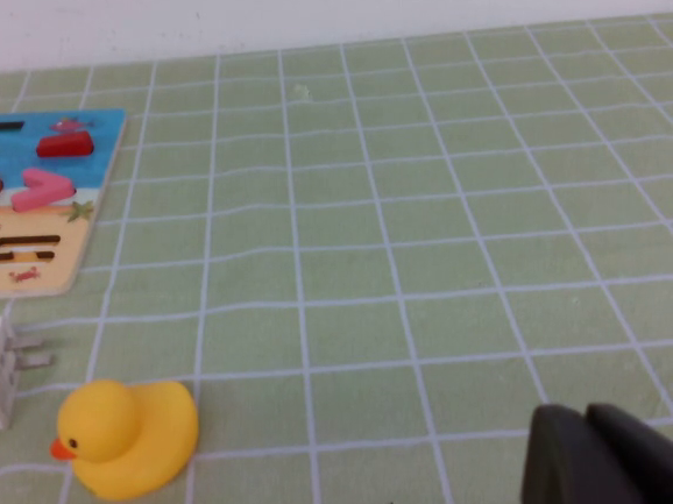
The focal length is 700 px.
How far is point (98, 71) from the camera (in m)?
0.550
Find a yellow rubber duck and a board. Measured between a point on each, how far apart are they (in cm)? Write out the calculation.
Yellow rubber duck: at (128, 438), depth ≈ 26.5 cm
Board: at (19, 179), depth ≈ 43.3 cm
Offset across the image ≈ 15.7 cm
Depth offset = 43.3 − 26.5 = 16.8 cm
Distance = √(offset across the image² + depth offset²) = √(15.7² + 16.8²) = 23.0 cm
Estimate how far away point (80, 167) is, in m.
0.442
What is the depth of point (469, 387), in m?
0.314
